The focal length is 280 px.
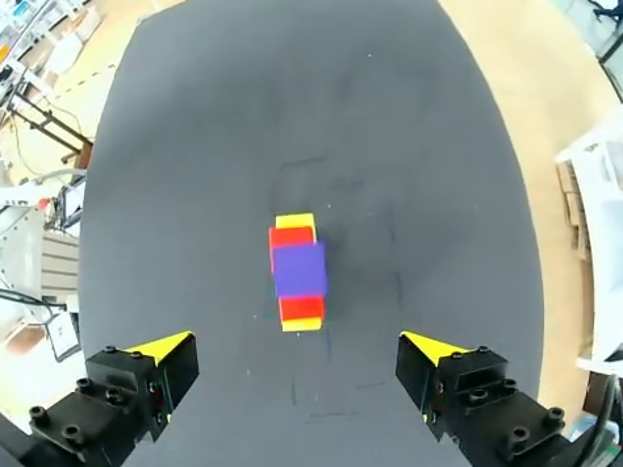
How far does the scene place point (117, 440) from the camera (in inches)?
1.61

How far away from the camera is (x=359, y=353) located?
0.932 ft

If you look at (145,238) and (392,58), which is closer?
(145,238)

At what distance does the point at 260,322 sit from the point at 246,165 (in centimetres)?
19.0

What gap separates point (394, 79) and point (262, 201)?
25.8cm

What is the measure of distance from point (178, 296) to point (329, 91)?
0.333 m

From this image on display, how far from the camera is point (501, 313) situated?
0.278 m

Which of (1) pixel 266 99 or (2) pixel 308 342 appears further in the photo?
(1) pixel 266 99

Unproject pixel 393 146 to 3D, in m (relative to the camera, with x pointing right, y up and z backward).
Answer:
(0.103, 0.109, -0.325)

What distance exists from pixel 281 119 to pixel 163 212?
0.198 m

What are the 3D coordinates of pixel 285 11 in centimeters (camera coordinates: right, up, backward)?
(-4.5, 41.1, -39.0)

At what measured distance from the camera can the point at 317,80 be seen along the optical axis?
0.351 metres

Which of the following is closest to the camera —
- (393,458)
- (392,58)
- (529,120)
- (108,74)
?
(393,458)

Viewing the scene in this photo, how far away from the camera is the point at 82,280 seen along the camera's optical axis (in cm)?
32.1

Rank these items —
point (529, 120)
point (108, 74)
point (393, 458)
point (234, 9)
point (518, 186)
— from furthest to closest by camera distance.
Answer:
point (108, 74) → point (529, 120) → point (234, 9) → point (518, 186) → point (393, 458)

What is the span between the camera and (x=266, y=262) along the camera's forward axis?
0.309m

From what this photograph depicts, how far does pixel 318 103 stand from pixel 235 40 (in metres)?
0.214

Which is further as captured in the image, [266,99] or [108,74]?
[108,74]

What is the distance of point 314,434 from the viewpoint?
26.7 centimetres

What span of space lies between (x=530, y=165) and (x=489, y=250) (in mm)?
1231

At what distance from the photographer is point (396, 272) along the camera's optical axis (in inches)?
11.73

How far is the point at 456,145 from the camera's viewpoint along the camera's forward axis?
1.053 feet

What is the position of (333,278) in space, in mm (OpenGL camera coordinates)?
(24, -49, -302)
